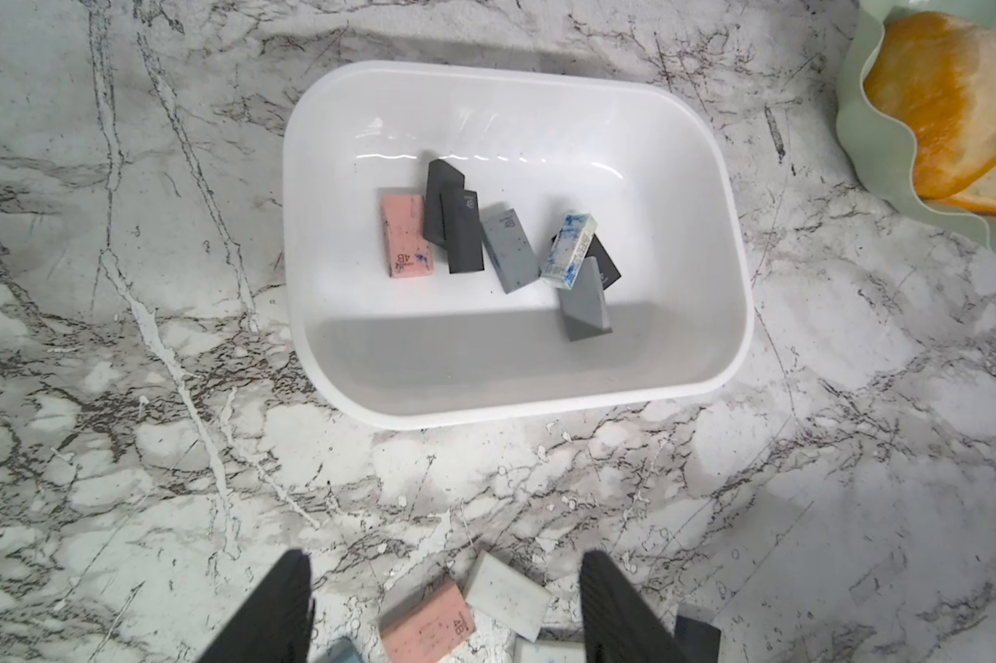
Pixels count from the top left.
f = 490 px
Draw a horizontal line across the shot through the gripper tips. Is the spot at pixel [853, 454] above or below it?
above
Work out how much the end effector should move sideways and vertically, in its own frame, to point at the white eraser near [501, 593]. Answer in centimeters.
right: 3.3cm, down: 15.3cm
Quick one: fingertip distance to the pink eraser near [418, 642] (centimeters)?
~17.7cm
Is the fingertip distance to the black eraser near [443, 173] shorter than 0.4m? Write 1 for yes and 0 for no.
1
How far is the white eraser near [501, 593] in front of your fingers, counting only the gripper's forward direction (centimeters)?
~9.8cm
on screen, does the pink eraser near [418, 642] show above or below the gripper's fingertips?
below
